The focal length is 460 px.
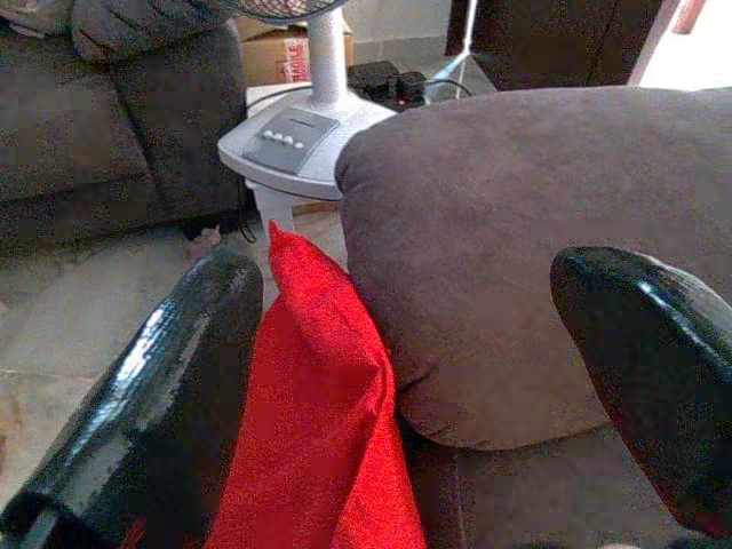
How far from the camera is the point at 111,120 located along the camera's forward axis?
2.713 feet

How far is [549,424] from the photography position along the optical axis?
1.009 feet

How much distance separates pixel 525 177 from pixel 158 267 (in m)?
0.921

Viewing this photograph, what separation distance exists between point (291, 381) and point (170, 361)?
0.280 meters

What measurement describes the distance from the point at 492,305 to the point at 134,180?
858mm

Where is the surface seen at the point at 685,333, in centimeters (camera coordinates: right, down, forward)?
(4.6, 0.9, 6.6)

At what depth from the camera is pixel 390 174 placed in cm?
33.6

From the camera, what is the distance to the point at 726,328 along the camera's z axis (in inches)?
2.51

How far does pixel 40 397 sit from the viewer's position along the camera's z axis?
830 mm

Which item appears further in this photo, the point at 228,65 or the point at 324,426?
the point at 228,65

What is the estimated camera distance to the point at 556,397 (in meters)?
0.300

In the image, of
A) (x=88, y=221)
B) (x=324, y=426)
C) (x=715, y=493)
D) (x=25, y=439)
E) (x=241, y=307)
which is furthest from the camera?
(x=88, y=221)

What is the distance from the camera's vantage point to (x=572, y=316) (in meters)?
0.097

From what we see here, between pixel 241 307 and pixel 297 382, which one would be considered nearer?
pixel 241 307

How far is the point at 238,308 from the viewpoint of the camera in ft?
0.274

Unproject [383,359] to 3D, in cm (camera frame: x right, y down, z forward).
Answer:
(1.0, 5.0, 26.1)

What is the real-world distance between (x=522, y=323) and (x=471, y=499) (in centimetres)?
12.8

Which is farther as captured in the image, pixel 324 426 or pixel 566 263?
pixel 324 426

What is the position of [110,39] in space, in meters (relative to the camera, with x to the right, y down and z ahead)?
(-0.406, -0.369, 0.735)

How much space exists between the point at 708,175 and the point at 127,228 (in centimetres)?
101.6

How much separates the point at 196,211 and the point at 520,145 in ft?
2.740

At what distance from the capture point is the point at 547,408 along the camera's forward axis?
0.990 feet

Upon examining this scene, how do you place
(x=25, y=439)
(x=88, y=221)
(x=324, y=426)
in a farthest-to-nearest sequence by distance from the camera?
1. (x=88, y=221)
2. (x=25, y=439)
3. (x=324, y=426)
